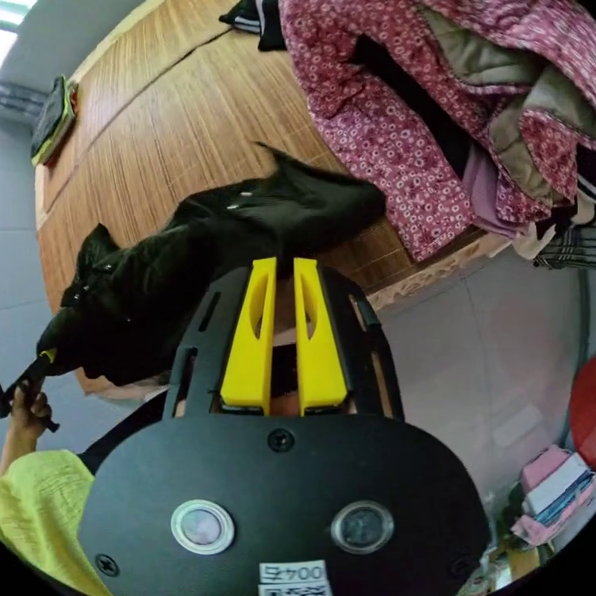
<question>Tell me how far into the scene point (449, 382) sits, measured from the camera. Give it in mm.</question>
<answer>867 millimeters</answer>
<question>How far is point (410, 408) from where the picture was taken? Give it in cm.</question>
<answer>92.4 centimeters</answer>
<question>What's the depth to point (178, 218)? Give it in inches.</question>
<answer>13.3 inches</answer>
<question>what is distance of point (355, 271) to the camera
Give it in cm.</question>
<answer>32.6 centimeters</answer>
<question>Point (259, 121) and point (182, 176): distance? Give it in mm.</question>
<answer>177 millimeters</answer>
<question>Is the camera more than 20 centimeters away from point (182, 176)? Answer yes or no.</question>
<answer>Yes</answer>
